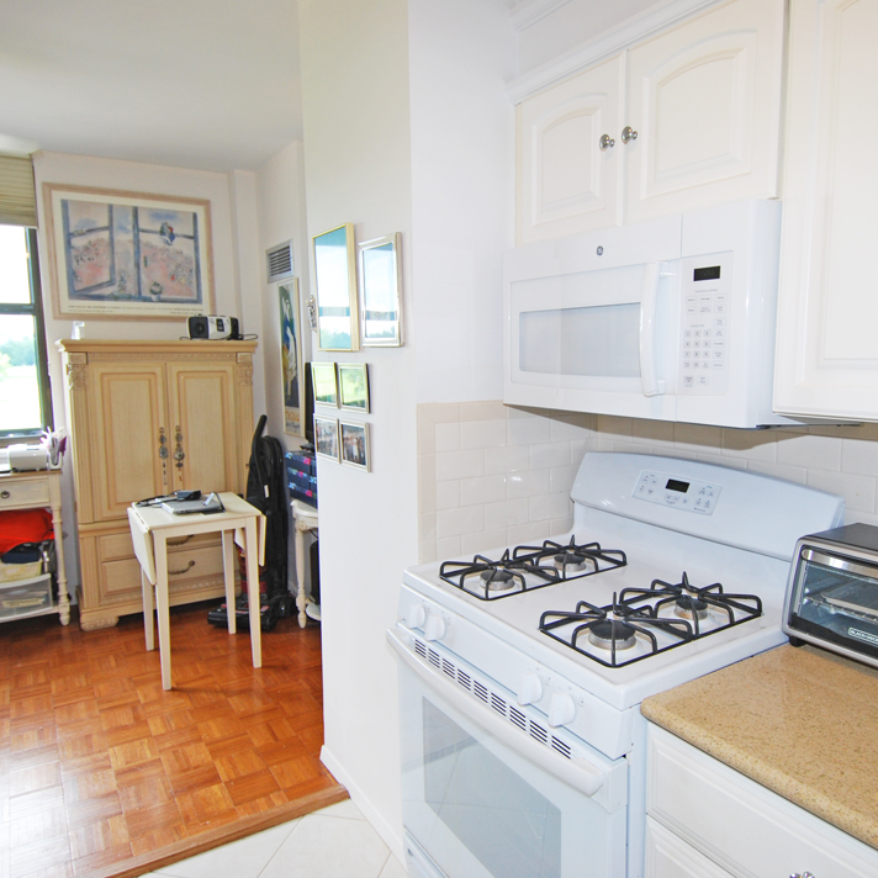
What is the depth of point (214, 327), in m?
3.986
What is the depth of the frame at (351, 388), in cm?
202.9
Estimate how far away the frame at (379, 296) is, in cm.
182.6
